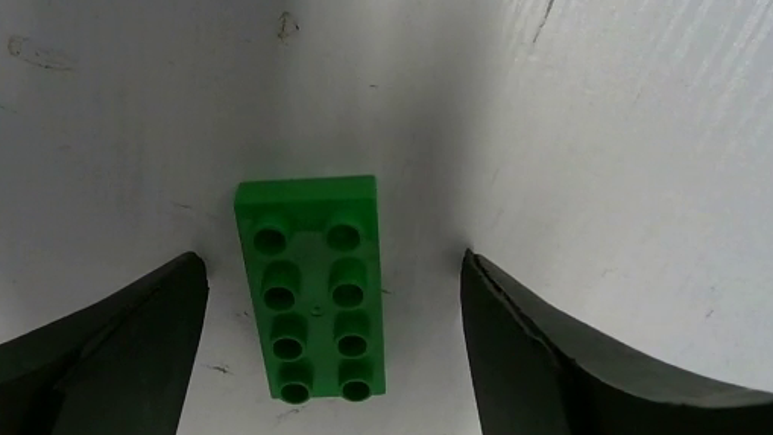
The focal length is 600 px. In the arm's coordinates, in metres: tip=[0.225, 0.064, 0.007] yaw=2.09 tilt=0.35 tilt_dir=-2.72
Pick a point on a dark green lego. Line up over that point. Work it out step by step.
Dark green lego: at (310, 288)
Spot straight below the gripper: (332, 263)
Offset right in the image ≈ -0.005 m
Offset up in the image ≈ -0.001 m
Image right, in the arm's axes = (cos(yaw), sin(yaw)) = (cos(2.09), sin(2.09)) = (-0.496, 0.868)
Image up, in the arm's axes = (-sin(yaw), cos(yaw)) = (-0.868, -0.496)
Move = offset right · image right + offset up · image up = -0.005 · (-0.496, 0.868) + (-0.001) · (-0.868, -0.496) = (0.003, -0.004) m
Target = tip + move = (0.225, 0.064) + (0.003, -0.004) = (0.228, 0.060) m
Length of the move = √(0.003² + (-0.004)²) = 0.005 m
Lined up before moving (within 0.02 m)? 0.005 < 0.02, so yes
